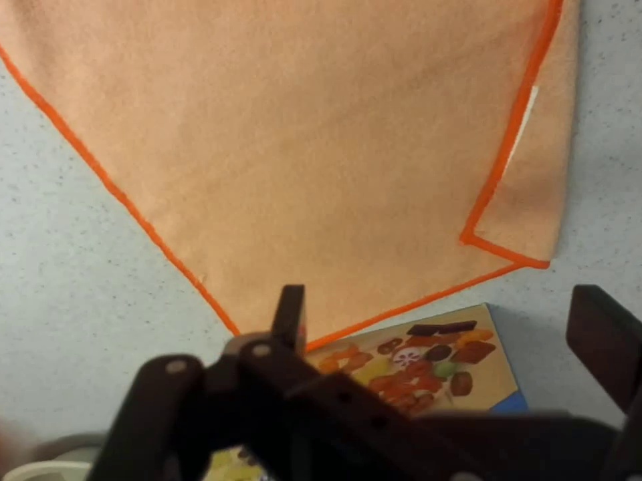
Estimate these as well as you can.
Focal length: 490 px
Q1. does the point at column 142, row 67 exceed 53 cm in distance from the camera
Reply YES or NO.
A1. NO.

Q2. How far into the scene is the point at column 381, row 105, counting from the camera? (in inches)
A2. Approx. 10.1 in.

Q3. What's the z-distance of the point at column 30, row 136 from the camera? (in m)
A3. Approx. 0.276 m.

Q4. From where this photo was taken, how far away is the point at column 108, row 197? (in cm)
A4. Approx. 29.5 cm.

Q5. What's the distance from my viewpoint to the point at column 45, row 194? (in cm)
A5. Approx. 29.6 cm.

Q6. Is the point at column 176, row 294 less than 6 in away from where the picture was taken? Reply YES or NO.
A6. NO.

